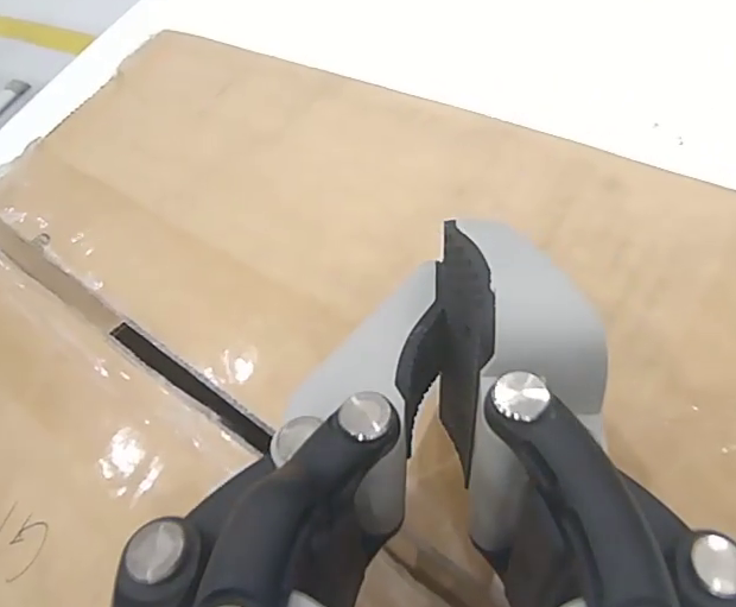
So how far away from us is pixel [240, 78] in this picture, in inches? 9.2 in
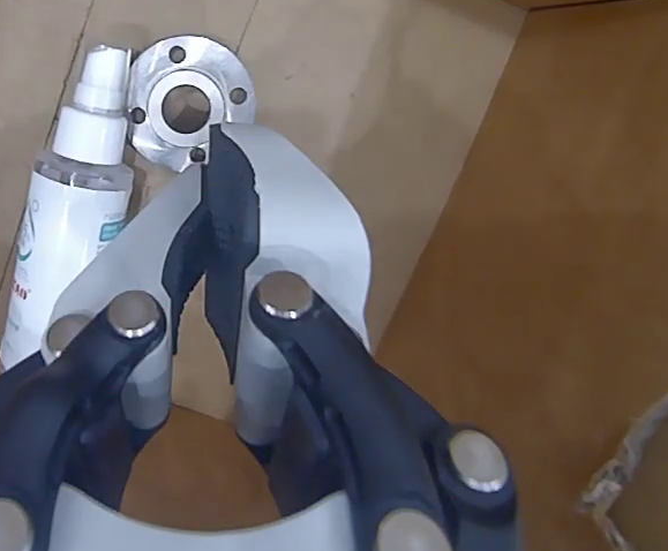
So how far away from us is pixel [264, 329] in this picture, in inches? 3.5 in
